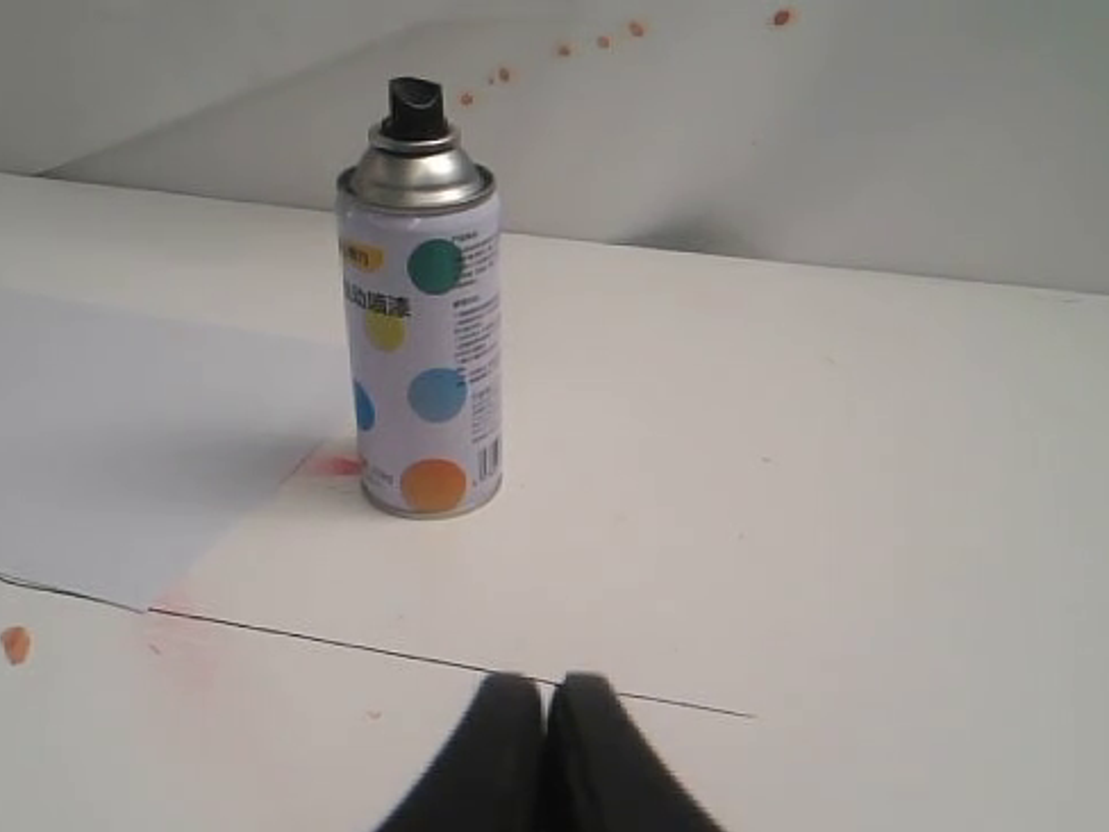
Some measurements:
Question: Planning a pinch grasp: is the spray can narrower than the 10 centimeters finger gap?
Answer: Yes

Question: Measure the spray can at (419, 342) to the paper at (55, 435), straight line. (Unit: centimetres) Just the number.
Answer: 20.3

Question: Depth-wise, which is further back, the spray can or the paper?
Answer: paper

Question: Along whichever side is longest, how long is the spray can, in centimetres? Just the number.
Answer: 16.8

